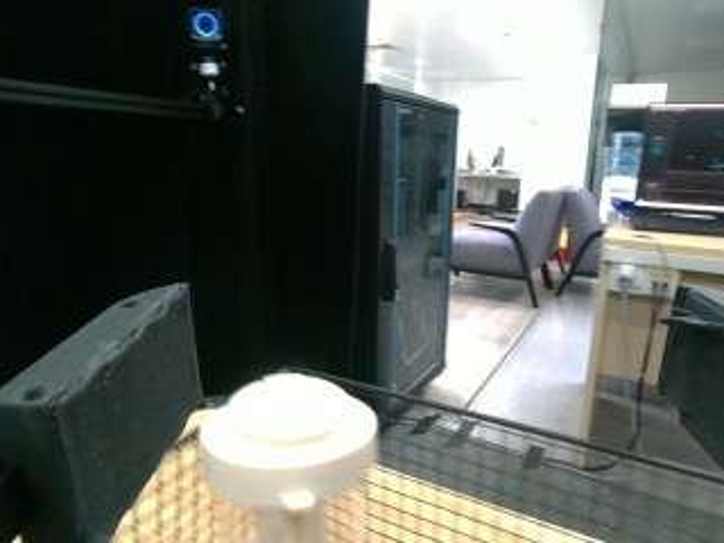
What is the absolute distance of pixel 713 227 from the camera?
4.828ft

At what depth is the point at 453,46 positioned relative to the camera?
14.476 feet

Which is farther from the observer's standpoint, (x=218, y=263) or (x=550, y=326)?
(x=550, y=326)

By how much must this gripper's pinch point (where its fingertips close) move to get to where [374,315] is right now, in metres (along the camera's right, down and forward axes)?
(0.025, 0.126, 1.367)

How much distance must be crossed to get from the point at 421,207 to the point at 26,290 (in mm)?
1171

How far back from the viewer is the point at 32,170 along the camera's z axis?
3.421 feet

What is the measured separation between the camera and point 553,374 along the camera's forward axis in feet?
7.221

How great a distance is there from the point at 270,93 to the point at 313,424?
1335mm

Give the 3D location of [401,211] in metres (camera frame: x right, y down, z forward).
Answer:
(0.131, -0.196, 1.604)

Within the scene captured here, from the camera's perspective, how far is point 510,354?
2.427m

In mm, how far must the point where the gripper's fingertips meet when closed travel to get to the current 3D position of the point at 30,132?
1173

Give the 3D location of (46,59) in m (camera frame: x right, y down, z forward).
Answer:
(-0.642, -0.432, 1.028)

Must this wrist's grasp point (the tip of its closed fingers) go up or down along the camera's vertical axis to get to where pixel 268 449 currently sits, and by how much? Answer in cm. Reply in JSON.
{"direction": "down", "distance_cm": 7.3}

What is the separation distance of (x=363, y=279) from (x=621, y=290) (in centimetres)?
74.0

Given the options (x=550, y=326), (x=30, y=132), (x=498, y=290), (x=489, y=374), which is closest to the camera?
(x=30, y=132)

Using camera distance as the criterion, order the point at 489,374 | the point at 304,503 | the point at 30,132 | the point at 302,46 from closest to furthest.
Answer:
the point at 304,503
the point at 30,132
the point at 302,46
the point at 489,374

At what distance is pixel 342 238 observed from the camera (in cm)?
139.1

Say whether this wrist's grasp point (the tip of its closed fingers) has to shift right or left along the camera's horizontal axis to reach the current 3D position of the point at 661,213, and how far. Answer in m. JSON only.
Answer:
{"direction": "right", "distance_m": 1.002}

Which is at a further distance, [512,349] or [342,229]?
[512,349]

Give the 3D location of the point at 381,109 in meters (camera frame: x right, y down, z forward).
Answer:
(0.055, -0.452, 1.372)

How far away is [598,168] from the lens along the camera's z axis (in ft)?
13.978

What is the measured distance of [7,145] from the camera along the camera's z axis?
0.993 meters

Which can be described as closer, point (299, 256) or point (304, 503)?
point (304, 503)

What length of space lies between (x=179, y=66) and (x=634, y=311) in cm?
140.8

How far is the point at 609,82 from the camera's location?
14.150 feet

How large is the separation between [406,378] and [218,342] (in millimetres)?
692

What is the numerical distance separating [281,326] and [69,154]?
0.736m
